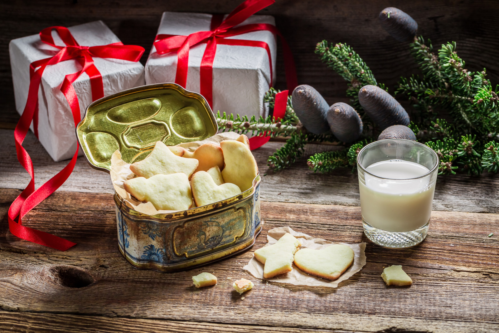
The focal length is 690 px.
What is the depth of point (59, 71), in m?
0.807
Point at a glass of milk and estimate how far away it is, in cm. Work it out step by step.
Pixel: (396, 190)
Edge pixels: (394, 247), (398, 139)
Span in pixels = √((398 − 394)² + (247 − 139)²) = 108 px
Actual span ≈ 10.4 cm
Depth = focal length × actual span / span in pixels = 690 × 10.4 / 108 = 66.4 cm
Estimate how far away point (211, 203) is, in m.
0.639
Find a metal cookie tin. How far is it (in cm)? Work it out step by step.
Pixel: (134, 144)
Edge pixels: (119, 92), (211, 261)
Span in pixels = √((211 − 119)² + (261 − 92)²) = 192 px
Actual span ≈ 19.2 cm
Depth = focal length × actual span / span in pixels = 690 × 19.2 / 192 = 69.0 cm
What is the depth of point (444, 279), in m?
0.645
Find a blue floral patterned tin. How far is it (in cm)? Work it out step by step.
Pixel: (189, 233)
Edge pixels: (118, 245), (259, 220)
Span in pixels = √((259 − 118)² + (245 − 220)²) = 143 px
Actual span ≈ 13.5 cm
Depth = focal length × actual span / span in pixels = 690 × 13.5 / 143 = 65.1 cm
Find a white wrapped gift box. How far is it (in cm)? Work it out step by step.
Pixel: (54, 78)
Edge pixels: (30, 128), (112, 32)
Span in pixels = √((112 − 30)² + (128 − 32)²) = 126 px
Actual span ≈ 15.2 cm
Depth = focal length × actual span / span in pixels = 690 × 15.2 / 126 = 83.2 cm
